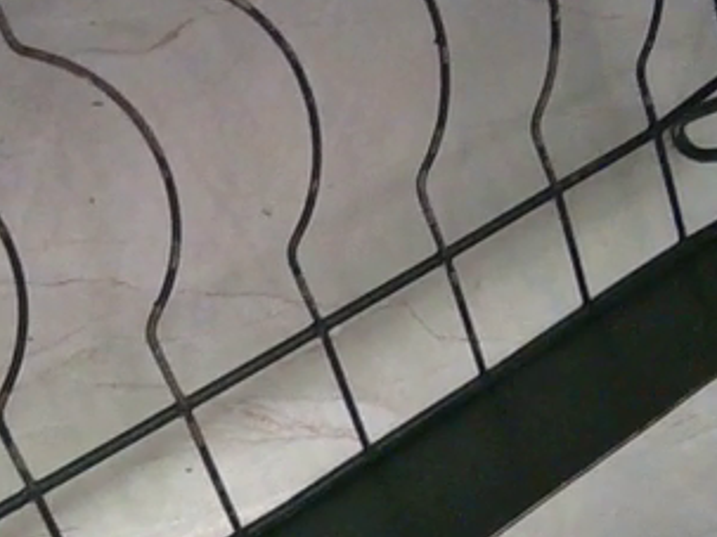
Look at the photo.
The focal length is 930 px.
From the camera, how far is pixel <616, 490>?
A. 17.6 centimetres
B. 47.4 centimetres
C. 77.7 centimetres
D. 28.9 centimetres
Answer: D
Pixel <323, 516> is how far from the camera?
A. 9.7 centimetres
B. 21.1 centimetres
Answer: B
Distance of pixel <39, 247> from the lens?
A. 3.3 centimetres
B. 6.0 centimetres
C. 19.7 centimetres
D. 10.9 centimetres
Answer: C
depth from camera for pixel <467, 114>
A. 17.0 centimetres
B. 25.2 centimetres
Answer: B
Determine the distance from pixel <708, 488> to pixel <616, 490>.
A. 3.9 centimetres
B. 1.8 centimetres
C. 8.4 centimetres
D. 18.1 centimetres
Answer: A
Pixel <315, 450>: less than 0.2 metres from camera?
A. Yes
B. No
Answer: B
